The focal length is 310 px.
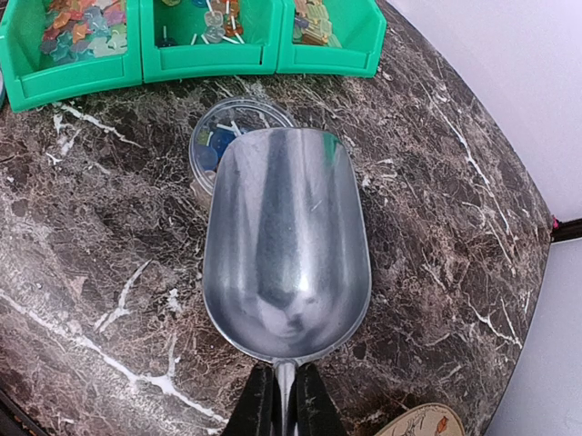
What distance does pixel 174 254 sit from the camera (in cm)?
23.6

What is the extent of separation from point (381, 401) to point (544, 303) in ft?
1.305

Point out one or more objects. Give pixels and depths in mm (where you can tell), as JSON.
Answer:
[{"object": "empty metal scoop", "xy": [286, 245], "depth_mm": 117}, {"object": "clear cup", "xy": [214, 136]}]

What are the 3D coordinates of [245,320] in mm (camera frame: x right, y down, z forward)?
(-12, 34, 99)

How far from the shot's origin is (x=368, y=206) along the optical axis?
0.308 meters

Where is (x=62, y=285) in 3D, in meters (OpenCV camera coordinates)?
(-0.173, 0.053, 0.199)

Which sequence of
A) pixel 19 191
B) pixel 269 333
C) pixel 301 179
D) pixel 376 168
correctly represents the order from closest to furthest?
pixel 269 333
pixel 301 179
pixel 19 191
pixel 376 168

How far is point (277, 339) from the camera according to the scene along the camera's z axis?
0.321 feet

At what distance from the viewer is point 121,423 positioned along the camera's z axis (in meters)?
0.190

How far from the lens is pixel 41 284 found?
19.2 cm

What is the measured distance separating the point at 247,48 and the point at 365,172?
17.0cm

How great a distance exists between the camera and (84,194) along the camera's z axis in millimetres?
219

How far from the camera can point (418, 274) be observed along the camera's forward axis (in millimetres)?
315

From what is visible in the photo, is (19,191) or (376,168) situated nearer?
(19,191)

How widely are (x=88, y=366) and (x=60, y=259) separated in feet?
0.287

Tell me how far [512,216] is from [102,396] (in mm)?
577

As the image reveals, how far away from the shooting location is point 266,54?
24.8 cm
